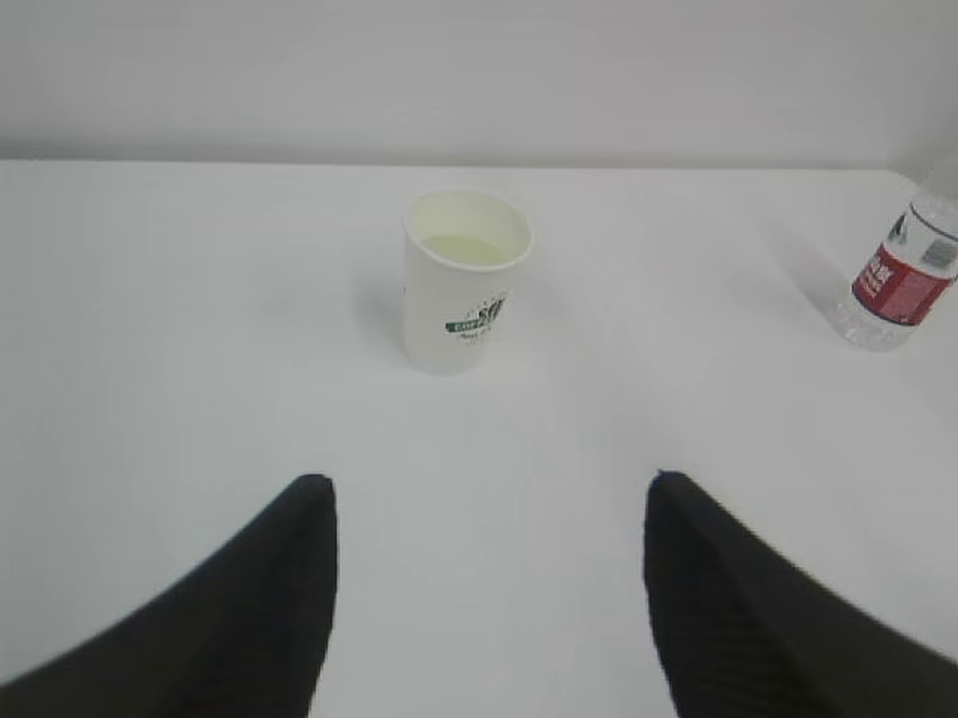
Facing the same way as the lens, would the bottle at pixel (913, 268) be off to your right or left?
Right.
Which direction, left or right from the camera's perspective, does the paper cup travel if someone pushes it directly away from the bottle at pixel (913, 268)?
Left.
